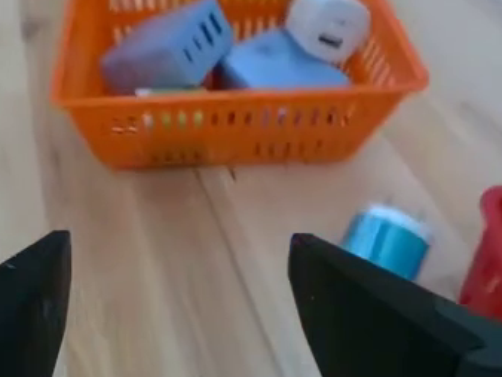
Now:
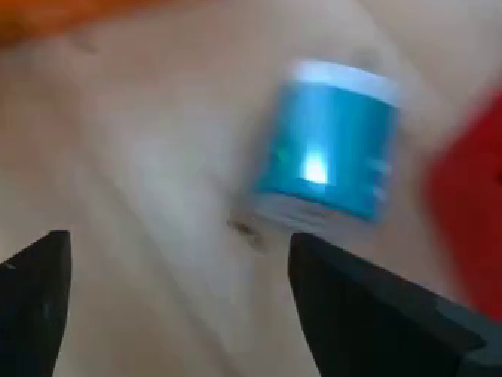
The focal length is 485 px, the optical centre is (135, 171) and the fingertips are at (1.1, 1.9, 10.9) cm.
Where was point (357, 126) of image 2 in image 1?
[395, 247]
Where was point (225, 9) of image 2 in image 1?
[324, 170]
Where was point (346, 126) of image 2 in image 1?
[387, 246]
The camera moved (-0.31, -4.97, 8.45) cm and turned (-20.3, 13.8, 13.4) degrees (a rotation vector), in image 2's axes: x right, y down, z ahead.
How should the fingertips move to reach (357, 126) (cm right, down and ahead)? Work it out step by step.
Same point in image 1: (395, 247)
Lens distortion: small
With the camera's turn undone = (395, 247) rotated by (20.3, -13.8, -13.4) degrees = (254, 29)
Disparity in x = 254 − 357 = -103 px
Pixels from centre = 254 − 135 = 119 px
Depth = (focal length × move right − pixels from centre × move ahead) / disparity = (485 × (-0.31) − 119 × 8.45) / (-103) = (-150.35 − 1005.55) / (-103) = -1155.9 / (-103) = 11.2 cm
Right of the camera = (x − centre x) × depth / focal length = (357 − 135) × 11.2 / 485 = 5.1 cm
Down from the camera = (y − centre y) × depth / focal length = (126 − 171) × 11.2 / 485 = -1.0 cm
Offset = (right, down, depth) − fingertips = (5.1, -1.0, 11.2) − (1.1, 1.9, 10.9) = (4.0, -2.9, 0.3) cm
Between the fingers? no
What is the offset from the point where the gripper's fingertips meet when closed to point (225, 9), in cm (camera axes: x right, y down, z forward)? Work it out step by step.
Same point in image 1: (324, 170)
Lens distortion: small
With the camera's turn undone = (324, 170) rotated by (20.3, -13.8, -13.4) degrees = (182, -35)
Disparity in y = -35 − 9 = -44 px
Pixels from centre = -35 − 171 = -206 px
Depth = (focal length × move down − pixels from centre × move ahead) / disparity = (485 × (-4.97) − (-206) × 8.45) / (-44) = (-2410.45 − (-1740.7)) / (-44) = -669.75 / (-44) = 15.2 cm
Right of the camera = (x − centre x) × depth / focal length = (225 − 135) × 15.2 / 485 = 2.8 cm
Down from the camera = (y − centre y) × depth / focal length = (9 − 171) × 15.2 / 485 = -5.1 cm
Offset = (right, down, depth) − fingertips = (2.8, -5.1, 15.2) − (1.1, 1.9, 10.9) = (1.7, -7.0, 4.3) cm
Between the fingers? no
